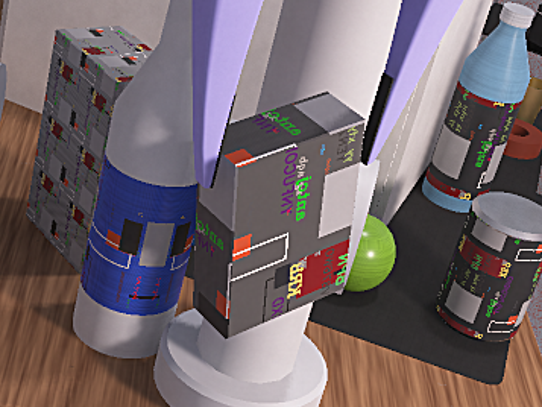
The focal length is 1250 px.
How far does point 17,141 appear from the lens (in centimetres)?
118.5

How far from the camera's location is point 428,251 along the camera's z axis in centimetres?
119.0

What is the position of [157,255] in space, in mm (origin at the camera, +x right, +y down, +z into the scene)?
(-81, 37, 892)

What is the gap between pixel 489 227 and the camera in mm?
1027

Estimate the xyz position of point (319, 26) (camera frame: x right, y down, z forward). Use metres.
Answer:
(0.028, -0.104, 0.742)

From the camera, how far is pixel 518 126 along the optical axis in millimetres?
1464

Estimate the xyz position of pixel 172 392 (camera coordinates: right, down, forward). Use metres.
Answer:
(-0.070, 0.134, 0.887)

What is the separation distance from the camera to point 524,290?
3.447 feet

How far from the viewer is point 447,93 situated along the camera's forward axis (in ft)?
4.16

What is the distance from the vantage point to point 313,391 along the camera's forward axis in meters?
0.90

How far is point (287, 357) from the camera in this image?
0.89m

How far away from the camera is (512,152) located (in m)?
1.43
